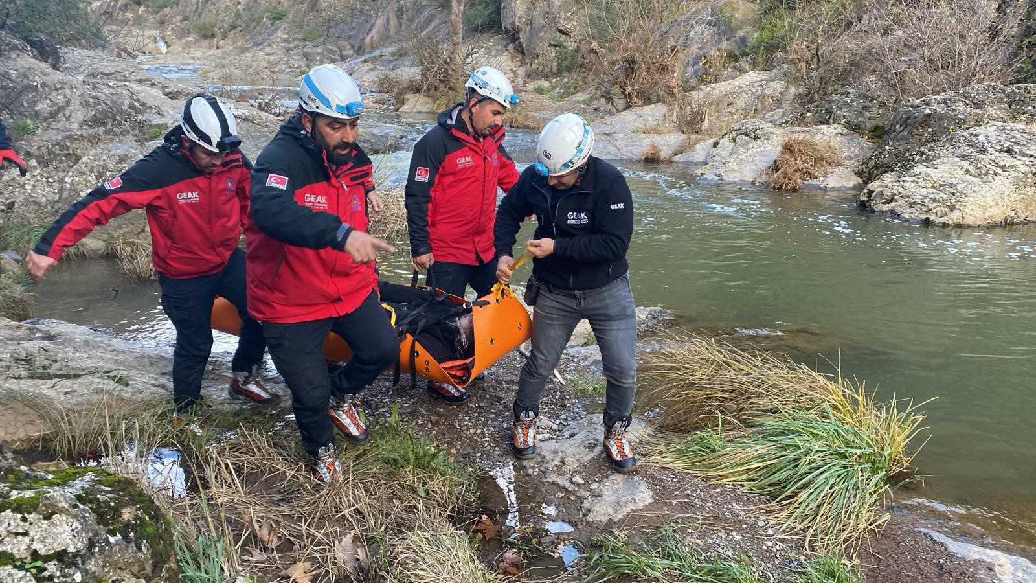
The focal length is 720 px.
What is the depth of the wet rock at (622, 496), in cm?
357.0
